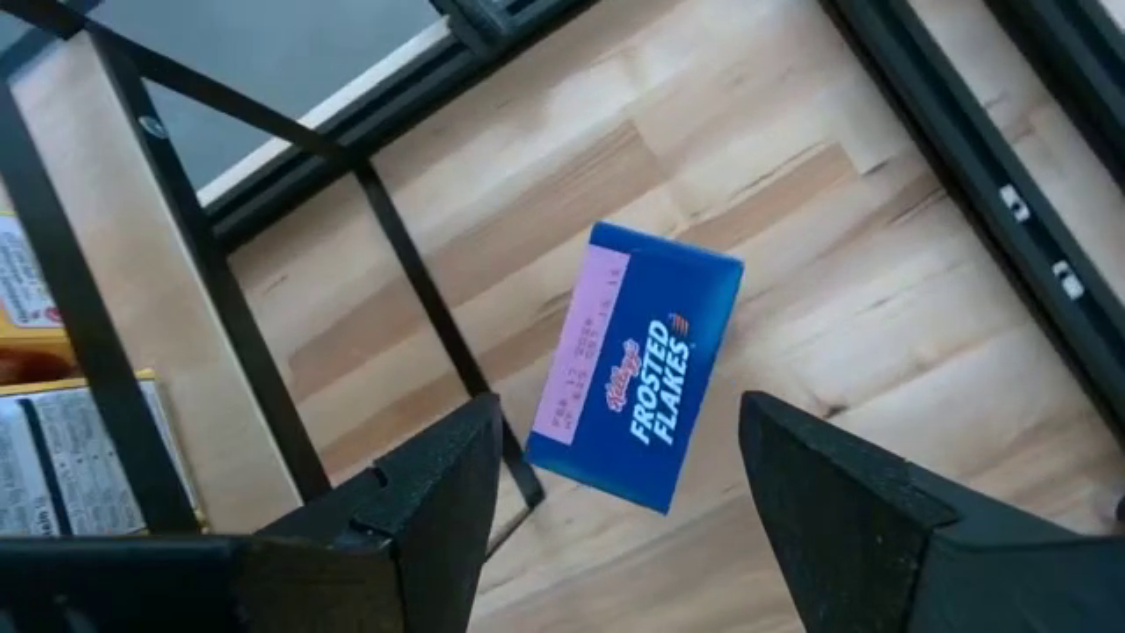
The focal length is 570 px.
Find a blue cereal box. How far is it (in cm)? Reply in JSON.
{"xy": [658, 287], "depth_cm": 15.6}
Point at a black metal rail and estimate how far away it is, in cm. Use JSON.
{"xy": [1073, 301], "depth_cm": 22.5}
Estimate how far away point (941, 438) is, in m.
0.25
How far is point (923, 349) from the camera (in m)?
0.25
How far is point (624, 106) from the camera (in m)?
0.28
